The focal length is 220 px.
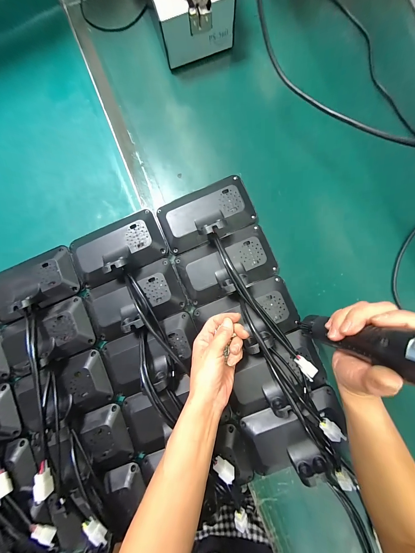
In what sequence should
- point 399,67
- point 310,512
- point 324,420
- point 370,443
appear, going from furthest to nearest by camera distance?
point 399,67 → point 310,512 → point 324,420 → point 370,443

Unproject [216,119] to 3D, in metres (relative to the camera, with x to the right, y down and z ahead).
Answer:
(0.017, -0.299, 0.422)

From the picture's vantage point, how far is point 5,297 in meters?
0.38

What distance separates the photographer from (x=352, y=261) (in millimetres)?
382

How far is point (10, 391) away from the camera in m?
0.37

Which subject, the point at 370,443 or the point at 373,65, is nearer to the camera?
the point at 370,443

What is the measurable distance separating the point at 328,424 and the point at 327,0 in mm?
721

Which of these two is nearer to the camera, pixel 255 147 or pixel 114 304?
pixel 114 304

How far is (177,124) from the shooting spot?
0.43 m

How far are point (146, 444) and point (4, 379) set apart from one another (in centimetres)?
27.0

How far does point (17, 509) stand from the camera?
1.129 ft

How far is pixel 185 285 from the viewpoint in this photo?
36.8cm

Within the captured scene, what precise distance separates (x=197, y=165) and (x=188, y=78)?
18.3 centimetres

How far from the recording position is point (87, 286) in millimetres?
384

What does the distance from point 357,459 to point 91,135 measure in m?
0.64

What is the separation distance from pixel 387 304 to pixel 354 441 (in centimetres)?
17.7

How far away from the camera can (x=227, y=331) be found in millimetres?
304

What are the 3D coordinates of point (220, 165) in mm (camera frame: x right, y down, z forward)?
(23, -204, 409)

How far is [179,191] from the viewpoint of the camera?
39.6cm

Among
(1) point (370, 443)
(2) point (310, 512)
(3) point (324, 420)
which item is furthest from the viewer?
(2) point (310, 512)

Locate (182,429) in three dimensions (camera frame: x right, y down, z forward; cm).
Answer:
(-2.9, 18.0, 26.0)

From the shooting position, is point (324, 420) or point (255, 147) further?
point (255, 147)

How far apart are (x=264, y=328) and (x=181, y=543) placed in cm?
25.4
